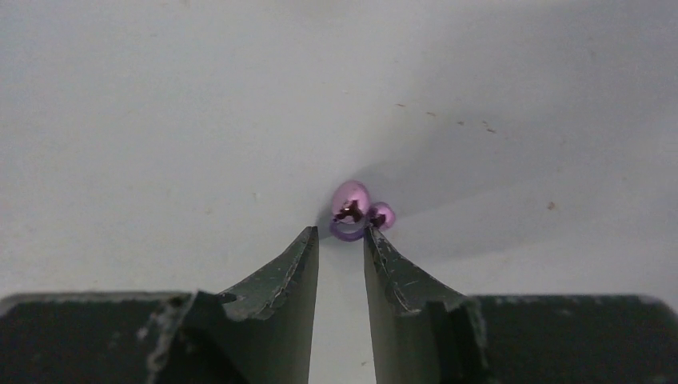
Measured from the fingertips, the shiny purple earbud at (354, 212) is 11 millimetres away.
